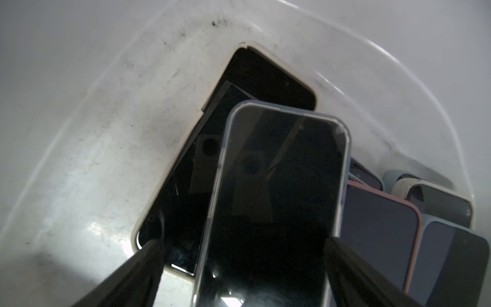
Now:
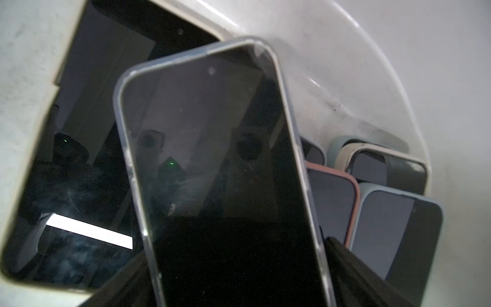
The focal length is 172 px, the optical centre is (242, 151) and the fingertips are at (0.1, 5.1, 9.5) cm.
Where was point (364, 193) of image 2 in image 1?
[425, 222]
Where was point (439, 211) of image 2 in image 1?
[486, 245]
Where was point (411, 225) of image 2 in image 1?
[461, 254]
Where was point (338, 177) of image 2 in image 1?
[404, 206]
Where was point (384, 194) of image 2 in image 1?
[441, 225]
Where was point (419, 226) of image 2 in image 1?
[468, 256]
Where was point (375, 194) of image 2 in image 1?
[433, 224]
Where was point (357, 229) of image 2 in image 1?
[418, 251]
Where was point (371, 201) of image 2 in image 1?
[430, 229]
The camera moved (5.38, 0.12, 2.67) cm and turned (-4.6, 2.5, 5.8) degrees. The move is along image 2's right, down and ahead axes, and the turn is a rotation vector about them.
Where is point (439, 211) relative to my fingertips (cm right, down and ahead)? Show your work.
Same point in image 1: (486, 245)
Lens distortion: small
With the camera's turn undone = (486, 245) rotated by (4.6, -2.5, -5.8) degrees = (464, 201)
Disparity in x = 464 - 439 = 25 px
Pixels from centre = 464 - 242 = 222 px
Depth = (focal length * move right - pixels from centre * move ahead) / disparity = (172 * 5.38 - 222 * 2.67) / 25 = (925.36 - 592.74) / 25 = 332.62 / 25 = 13.3 cm
Right of the camera ≈ 15.3 cm
Down from the camera ≈ 4.3 cm
Offset = (right, down, depth) - fingertips = (15.3, 4.3, 13.3) - (0.1, 5.1, 9.5) = (15.2, -0.8, 3.8) cm
If I closed now, would that point be between the fingertips? no
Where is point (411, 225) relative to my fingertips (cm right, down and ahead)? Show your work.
Same point in image 1: (461, 254)
Lens distortion: small
With the camera's turn undone = (461, 254) rotated by (4.6, -2.5, -5.8) degrees = (443, 212)
Disparity in x = 443 - 411 = 32 px
Pixels from centre = 443 - 242 = 201 px
Depth = (focal length * move right - pixels from centre * move ahead) / disparity = (172 * 5.38 - 201 * 2.67) / 32 = (925.36 - 536.67) / 32 = 388.69 / 32 = 12.1 cm
Right of the camera ≈ 11.9 cm
Down from the camera ≈ 4.8 cm
Offset = (right, down, depth) - fingertips = (11.9, 4.8, 12.1) - (0.1, 5.1, 9.5) = (11.8, -0.3, 2.6) cm
If I closed now, would that point be between the fingertips? no
